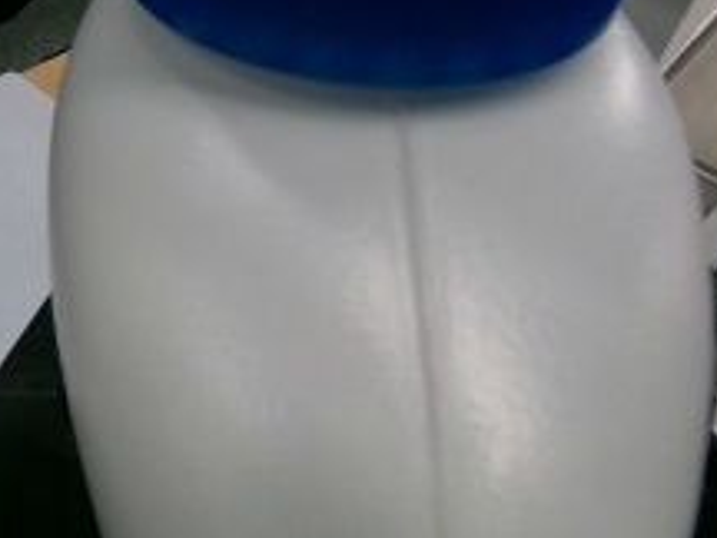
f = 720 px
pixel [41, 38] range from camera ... 1.49 m
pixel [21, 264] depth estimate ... 0.35 m
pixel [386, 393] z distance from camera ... 0.06 m
